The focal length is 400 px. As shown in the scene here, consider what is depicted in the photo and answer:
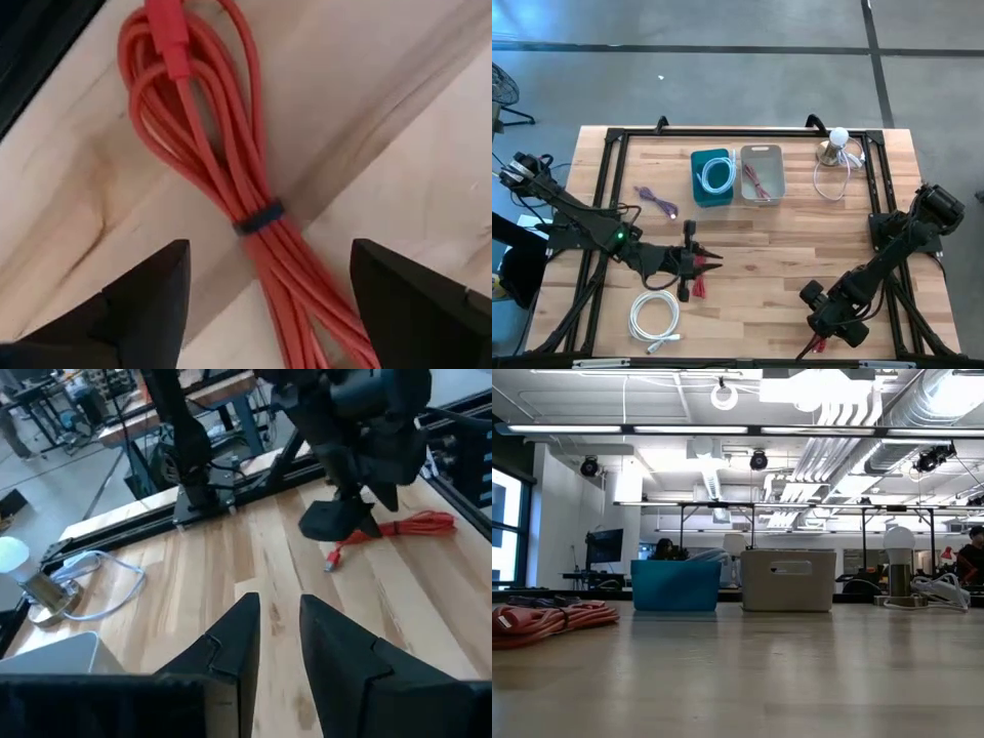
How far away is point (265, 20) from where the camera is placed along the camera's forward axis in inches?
4.53

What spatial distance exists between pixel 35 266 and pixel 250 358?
77 mm

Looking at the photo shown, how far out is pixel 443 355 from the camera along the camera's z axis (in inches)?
2.64

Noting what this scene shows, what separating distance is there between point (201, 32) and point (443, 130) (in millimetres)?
70

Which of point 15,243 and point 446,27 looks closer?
point 446,27

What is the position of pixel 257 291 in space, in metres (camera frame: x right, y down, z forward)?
(0.004, 0.032, 0.121)

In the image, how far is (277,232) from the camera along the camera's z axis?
10.9 centimetres

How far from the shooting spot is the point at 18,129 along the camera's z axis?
13.1cm

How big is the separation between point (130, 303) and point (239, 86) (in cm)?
6.8

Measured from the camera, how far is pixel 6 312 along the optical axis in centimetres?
13.7

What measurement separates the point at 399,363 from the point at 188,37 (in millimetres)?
90

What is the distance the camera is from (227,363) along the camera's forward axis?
0.409 ft

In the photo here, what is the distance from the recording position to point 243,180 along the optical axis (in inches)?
4.21

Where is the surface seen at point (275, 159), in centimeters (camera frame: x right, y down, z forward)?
(0.8, -0.7, 11.8)

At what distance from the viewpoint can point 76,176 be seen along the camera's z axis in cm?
12.8

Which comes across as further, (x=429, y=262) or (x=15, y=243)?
(x=15, y=243)

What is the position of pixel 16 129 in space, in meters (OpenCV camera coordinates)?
(-0.075, -0.018, 0.131)

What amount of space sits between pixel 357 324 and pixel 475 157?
55mm

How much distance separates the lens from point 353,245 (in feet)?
0.342

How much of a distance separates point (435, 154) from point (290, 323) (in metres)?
0.061

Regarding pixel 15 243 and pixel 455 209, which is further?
pixel 15 243
